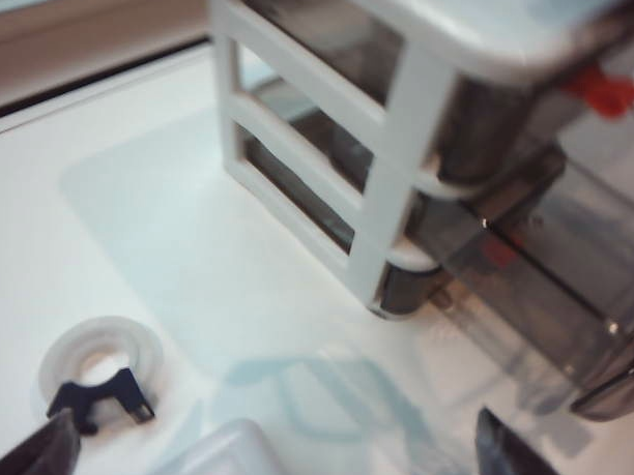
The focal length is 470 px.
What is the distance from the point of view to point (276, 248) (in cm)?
27.8

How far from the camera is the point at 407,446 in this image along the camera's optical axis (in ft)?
0.694

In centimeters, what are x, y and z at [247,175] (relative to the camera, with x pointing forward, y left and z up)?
(29.6, 4.4, 3.9)

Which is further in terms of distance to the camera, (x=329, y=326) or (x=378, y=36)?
(x=329, y=326)

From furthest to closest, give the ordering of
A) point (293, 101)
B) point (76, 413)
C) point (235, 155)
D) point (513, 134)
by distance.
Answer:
1. point (235, 155)
2. point (293, 101)
3. point (76, 413)
4. point (513, 134)

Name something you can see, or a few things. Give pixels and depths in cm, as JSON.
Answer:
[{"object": "small black clip", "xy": [99, 394], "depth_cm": 20.6}, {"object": "case", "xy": [224, 457], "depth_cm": 20.4}, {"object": "drawer", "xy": [395, 179], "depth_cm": 18.8}]

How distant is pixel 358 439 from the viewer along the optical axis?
213mm

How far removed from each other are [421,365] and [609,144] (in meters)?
0.244

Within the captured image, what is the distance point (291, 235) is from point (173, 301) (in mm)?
78

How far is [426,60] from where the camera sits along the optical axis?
15.2 cm

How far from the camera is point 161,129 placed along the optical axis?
338mm

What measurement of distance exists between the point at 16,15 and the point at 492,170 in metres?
0.429

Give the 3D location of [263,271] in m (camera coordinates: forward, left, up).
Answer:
(0.268, 0.030, -0.020)

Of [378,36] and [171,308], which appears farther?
[171,308]

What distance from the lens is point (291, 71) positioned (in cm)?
20.3

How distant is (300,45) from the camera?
201mm

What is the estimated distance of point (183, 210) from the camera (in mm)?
293

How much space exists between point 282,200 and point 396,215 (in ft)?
0.342
